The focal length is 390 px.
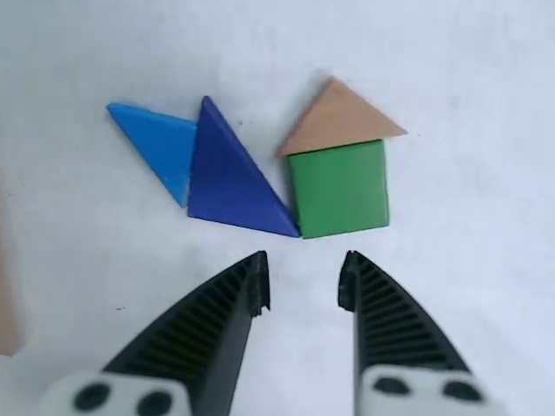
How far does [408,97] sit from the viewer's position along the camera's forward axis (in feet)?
0.468

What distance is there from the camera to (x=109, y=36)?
0.466 feet

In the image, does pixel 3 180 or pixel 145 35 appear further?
pixel 3 180

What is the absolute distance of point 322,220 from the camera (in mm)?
154

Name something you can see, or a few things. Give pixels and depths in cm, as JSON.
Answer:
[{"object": "dark blue triangle", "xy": [227, 182], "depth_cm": 15.1}]

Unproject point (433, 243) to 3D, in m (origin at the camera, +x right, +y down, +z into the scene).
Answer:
(0.065, 0.015, 0.163)

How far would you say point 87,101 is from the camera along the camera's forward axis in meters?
0.151

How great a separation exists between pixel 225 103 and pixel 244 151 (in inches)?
0.76

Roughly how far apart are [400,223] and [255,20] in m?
0.094

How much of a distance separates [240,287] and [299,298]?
71 millimetres

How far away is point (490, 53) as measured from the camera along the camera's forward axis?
135mm

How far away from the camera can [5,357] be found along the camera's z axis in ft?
0.665

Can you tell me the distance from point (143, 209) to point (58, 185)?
0.035 meters

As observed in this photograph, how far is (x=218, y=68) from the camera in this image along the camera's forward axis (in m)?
0.143

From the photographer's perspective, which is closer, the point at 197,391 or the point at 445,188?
the point at 197,391

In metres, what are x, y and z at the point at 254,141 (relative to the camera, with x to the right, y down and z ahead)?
(-0.009, -0.026, 0.152)

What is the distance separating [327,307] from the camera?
179mm

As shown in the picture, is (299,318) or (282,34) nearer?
(282,34)
